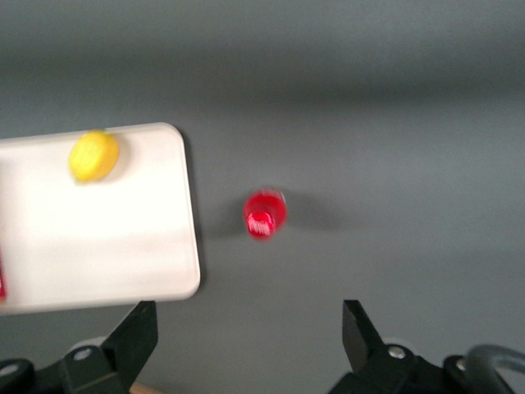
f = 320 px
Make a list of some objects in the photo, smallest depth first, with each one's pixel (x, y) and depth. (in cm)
yellow lemon: [94, 155]; 42.3 cm
white tray: [127, 236]; 47.5 cm

